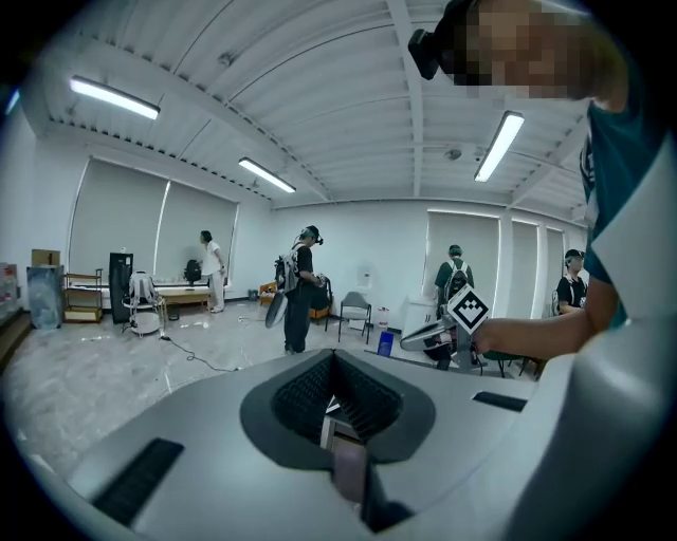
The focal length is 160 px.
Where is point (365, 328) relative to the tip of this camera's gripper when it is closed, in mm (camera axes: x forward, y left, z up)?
(3223, -587, -1215)

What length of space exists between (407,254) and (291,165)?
2890 millimetres

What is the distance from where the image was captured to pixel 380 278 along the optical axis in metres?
3.45

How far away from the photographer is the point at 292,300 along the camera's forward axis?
6.068 feet

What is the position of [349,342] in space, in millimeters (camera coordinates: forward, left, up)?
(2615, -198, -1265)

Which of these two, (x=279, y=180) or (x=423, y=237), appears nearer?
(x=279, y=180)

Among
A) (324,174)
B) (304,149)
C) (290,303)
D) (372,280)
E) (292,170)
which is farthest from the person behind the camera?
(372,280)

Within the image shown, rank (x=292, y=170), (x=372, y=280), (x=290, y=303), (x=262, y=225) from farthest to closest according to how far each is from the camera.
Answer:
(x=262, y=225) > (x=372, y=280) > (x=292, y=170) > (x=290, y=303)

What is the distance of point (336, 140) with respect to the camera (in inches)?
77.05

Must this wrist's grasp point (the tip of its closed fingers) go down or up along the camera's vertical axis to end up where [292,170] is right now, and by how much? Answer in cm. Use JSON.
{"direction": "up", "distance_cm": 185.1}

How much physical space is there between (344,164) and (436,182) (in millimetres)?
1835

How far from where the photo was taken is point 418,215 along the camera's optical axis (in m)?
3.19

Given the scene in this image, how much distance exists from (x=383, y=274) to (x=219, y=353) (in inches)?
128.00

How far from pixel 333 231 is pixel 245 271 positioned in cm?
284.7

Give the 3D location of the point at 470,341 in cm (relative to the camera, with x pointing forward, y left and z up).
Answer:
(24.4, -25.8, -14.1)

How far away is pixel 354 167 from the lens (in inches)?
103.51

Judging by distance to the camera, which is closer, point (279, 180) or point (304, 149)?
point (304, 149)

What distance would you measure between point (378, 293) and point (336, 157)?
2.81 meters

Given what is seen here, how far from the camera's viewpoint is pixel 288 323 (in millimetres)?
1913

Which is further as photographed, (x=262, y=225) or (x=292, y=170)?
(x=262, y=225)

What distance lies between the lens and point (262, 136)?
181.4cm

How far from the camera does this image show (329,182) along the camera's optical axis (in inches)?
129.57

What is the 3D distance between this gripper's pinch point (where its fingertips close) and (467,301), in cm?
27.7

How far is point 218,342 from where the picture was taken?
1870 millimetres

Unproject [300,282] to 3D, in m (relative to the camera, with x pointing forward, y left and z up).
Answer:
(1.818, 0.432, -0.146)

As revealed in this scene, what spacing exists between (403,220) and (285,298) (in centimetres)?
293.0

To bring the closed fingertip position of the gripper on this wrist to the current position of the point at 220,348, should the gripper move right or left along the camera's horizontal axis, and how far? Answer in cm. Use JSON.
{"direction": "left", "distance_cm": 161.4}
